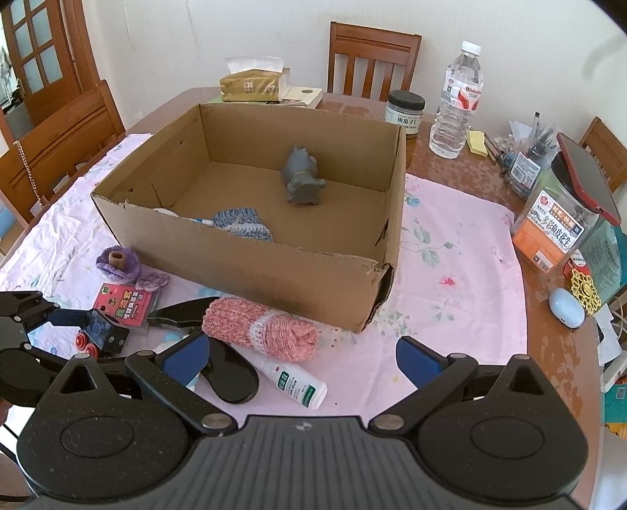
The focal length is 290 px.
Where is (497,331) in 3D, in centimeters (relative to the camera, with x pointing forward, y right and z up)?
(25.5, 20.6, -6.6)

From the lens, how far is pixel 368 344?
25.6cm

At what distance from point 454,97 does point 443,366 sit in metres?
0.456

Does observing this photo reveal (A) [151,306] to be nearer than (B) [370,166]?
Yes

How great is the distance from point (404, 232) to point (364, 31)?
1077 millimetres

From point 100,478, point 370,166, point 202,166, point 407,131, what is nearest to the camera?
point 100,478

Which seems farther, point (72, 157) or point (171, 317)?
point (72, 157)

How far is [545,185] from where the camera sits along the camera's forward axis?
0.248 m

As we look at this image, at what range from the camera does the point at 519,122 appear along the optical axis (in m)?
0.933

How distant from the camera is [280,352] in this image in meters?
0.200

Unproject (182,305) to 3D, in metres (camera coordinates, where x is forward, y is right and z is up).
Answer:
(0.265, -0.117, -0.035)

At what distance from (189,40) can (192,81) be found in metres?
0.262

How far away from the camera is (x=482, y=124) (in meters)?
1.035

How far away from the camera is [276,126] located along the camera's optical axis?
13.68 inches

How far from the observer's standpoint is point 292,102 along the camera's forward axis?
1.703 feet

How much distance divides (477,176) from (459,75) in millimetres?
178

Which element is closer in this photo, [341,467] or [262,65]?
[341,467]

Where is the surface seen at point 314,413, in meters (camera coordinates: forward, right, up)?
(0.220, 0.009, -0.118)

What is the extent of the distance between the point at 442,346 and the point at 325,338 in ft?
0.374

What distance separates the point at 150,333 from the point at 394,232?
24.2 cm

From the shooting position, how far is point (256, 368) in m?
0.233

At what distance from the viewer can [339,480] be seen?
1.58 inches

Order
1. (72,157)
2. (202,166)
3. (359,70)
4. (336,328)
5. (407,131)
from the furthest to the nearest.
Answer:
(359,70) → (72,157) → (407,131) → (202,166) → (336,328)
